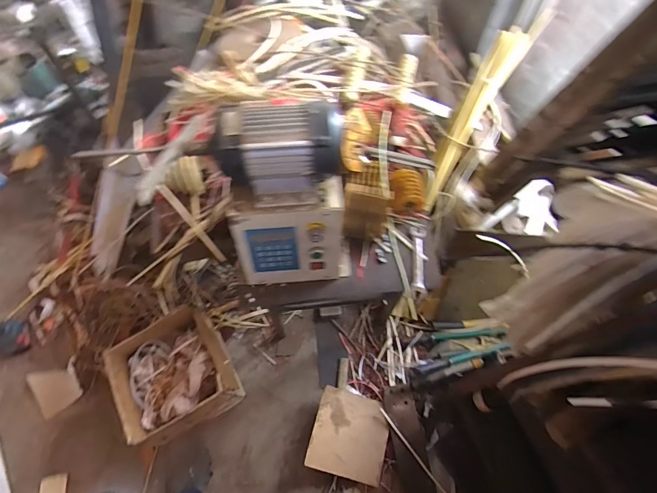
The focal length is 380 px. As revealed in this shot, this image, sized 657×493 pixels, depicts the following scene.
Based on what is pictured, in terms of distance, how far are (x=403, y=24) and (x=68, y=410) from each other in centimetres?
176.1

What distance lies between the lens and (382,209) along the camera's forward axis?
857mm

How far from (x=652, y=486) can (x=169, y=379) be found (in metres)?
1.06

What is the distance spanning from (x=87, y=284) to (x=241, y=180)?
1089 millimetres

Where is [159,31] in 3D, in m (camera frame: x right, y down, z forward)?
(-0.550, -0.702, 1.238)

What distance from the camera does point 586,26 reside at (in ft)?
4.04

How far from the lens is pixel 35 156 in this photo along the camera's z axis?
1.64 meters

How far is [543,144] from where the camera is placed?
100.4cm

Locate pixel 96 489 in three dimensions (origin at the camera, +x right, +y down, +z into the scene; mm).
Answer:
(-714, 747, 1168)

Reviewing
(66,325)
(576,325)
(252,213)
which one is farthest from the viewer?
(66,325)

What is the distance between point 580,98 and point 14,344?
188.4cm

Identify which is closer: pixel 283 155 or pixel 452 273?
pixel 283 155

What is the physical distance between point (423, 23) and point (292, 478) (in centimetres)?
162.6

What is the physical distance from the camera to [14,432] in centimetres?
123.7

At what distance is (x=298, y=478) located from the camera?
118.1 cm

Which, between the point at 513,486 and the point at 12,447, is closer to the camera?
the point at 513,486

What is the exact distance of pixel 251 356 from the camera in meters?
1.34

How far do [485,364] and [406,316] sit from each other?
29.4 cm

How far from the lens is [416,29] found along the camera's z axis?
134.4 cm

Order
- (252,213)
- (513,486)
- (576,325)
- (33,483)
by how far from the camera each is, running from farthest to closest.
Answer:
(33,483), (513,486), (252,213), (576,325)

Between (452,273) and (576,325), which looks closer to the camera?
(576,325)

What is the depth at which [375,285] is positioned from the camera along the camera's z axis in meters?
0.89

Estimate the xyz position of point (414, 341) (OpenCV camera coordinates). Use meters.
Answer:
(0.308, 0.339, 1.350)
